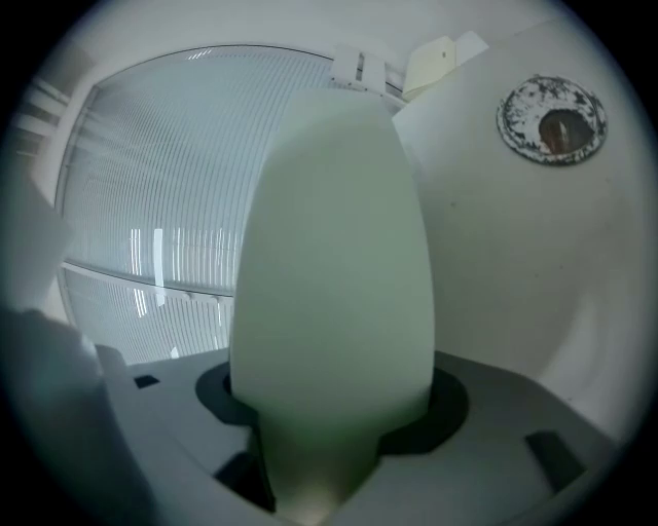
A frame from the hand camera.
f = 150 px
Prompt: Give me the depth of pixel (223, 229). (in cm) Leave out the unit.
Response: 44.6

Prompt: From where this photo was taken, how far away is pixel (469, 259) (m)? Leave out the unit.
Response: 0.202

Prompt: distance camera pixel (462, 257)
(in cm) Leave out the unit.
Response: 21.3

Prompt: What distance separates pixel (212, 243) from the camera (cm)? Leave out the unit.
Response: 44.3

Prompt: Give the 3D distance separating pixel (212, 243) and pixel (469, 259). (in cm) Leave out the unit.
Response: 66.5

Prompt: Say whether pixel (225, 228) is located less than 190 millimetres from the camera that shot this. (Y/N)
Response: N

